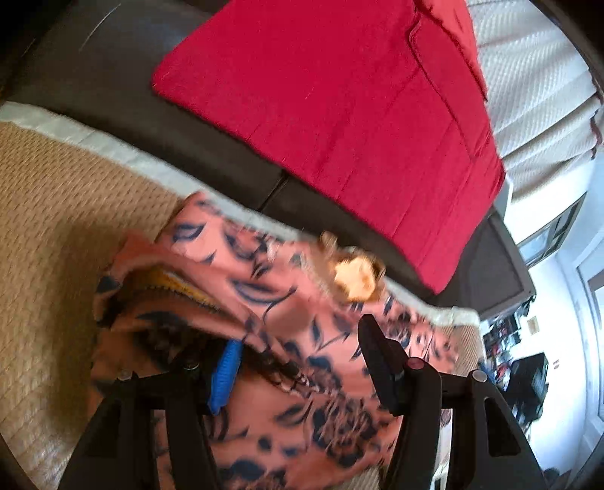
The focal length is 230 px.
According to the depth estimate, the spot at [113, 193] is 14 cm from the camera.
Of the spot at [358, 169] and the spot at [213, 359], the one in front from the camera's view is the spot at [213, 359].
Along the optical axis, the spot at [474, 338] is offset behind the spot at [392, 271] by 14 cm.
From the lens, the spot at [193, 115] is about 20 cm away.
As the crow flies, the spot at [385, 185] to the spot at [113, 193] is 37 cm.
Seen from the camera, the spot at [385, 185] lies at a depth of 35 cm.
